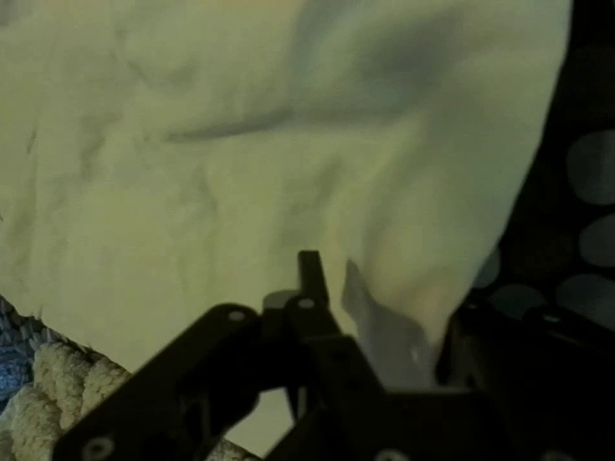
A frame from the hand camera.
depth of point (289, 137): 0.181m
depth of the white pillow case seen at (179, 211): 0.239m
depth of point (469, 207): 0.146m
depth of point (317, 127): 0.172m
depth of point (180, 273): 0.246m
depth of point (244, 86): 0.181m
